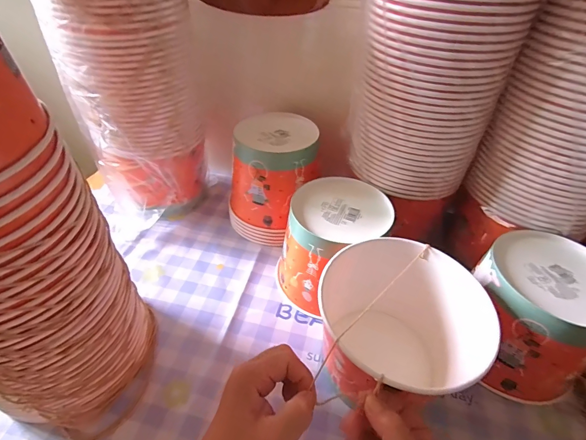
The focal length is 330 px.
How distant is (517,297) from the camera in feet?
1.113

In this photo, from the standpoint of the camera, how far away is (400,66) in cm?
34.9

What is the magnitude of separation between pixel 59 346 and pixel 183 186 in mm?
308

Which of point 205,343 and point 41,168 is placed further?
point 205,343

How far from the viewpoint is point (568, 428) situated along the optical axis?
1.215ft

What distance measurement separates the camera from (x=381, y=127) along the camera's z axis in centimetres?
40.6

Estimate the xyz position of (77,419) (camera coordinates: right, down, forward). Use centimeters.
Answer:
(-22.3, 20.6, 34.6)

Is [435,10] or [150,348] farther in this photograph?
[150,348]

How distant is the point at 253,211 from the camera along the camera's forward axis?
52.4cm

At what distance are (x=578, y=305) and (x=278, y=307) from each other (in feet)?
1.100

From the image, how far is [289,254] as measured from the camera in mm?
442

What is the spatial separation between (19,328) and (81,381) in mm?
108

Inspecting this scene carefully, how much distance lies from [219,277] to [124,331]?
0.163 m

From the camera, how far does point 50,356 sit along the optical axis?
292 millimetres

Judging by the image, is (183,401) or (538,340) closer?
(538,340)

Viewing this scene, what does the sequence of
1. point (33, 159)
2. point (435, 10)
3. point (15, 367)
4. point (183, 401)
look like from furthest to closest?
point (183, 401) → point (435, 10) → point (15, 367) → point (33, 159)

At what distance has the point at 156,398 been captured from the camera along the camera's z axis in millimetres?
374

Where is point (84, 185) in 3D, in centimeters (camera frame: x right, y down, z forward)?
(-17.9, -3.0, 28.7)

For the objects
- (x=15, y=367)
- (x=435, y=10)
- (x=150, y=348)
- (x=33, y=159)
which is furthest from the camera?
(x=150, y=348)

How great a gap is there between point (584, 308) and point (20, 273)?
0.493 m

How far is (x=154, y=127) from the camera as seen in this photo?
1.525 feet

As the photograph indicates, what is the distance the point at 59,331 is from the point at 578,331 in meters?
0.474

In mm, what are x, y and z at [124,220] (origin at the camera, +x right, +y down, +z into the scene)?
(-295, 1, 584)
